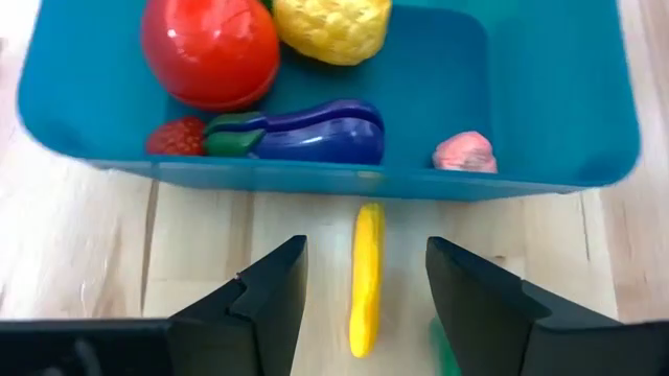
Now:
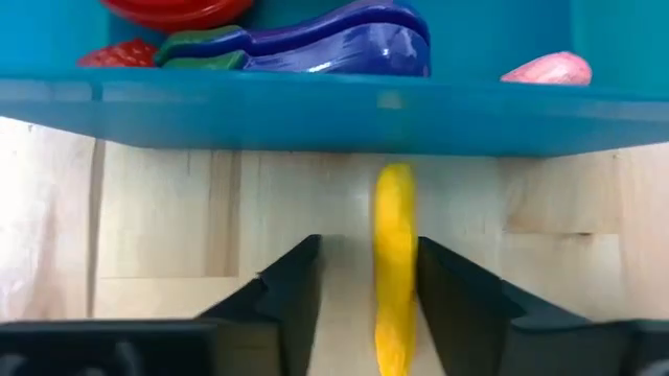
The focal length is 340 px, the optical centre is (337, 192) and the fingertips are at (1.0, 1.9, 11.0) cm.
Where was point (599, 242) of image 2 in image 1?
[510, 263]
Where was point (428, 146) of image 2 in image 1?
[388, 193]
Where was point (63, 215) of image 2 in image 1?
[126, 233]
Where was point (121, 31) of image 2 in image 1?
[177, 109]
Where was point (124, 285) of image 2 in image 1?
[168, 285]
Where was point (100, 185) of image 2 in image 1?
[154, 213]
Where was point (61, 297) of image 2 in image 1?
[122, 292]
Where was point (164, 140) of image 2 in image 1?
[201, 184]
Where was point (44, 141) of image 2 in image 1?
[115, 180]
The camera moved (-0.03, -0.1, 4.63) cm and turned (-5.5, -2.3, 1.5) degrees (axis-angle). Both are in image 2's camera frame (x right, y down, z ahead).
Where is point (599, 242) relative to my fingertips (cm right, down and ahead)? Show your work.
Match in image 1: (510, 263)
Lens distortion: small
With the camera's turn undone = (510, 263) rotated by (5.5, 2.3, -1.5) degrees = (526, 226)
Disparity in x = 526 - 599 = -73 px
Pixels from centre = 526 - 337 = 189 px
Depth = (focal length × move right - pixels from centre × move ahead) / disparity = (340 × (-0.03) - 189 × 4.63) / (-73) = (-10.2 - 875.07) / (-73) = -885.27 / (-73) = 12.1 cm
Right of the camera ≈ 9.5 cm
Down from the camera ≈ 1.8 cm
Offset = (right, down, depth) - fingertips = (9.5, 1.8, 12.1) - (1.0, 1.9, 11.0) = (8.5, -0.1, 1.1) cm
Between the fingers? no
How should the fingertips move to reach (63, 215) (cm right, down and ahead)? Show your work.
Match in image 1: (126, 233)
Lens distortion: small
With the camera's turn undone = (126, 233) rotated by (5.5, 2.3, -1.5) degrees = (147, 205)
Disparity in x = 147 - 63 = 84 px
Pixels from centre = 147 - 337 = -190 px
Depth = (focal length × move right - pixels from centre × move ahead) / disparity = (340 × (-0.03) - (-190) × 4.63) / 84 = (-10.2 - (-879.7)) / 84 = 869.5 / 84 = 10.4 cm
Right of the camera = (x - centre x) × depth / focal length = (63 - 337) × 10.4 / 340 = -8.4 cm
Down from the camera = (y - centre y) × depth / focal length = (215 - 192) × 10.4 / 340 = 0.7 cm
Offset = (right, down, depth) - fingertips = (-8.4, 0.7, 10.4) - (1.0, 1.9, 11.0) = (-9.4, -1.2, -0.6) cm
Between the fingers? no
